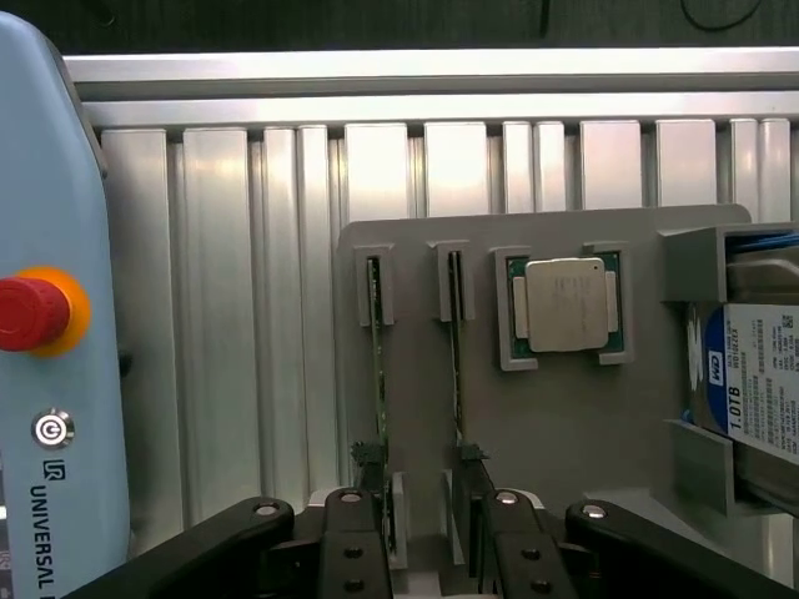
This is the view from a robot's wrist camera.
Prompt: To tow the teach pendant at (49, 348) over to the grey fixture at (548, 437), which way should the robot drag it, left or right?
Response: right

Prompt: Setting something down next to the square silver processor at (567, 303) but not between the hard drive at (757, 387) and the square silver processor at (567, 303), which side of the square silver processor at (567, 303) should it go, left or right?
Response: left

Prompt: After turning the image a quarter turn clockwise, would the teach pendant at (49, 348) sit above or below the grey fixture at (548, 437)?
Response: above

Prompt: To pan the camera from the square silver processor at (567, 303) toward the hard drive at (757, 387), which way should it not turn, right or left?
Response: left

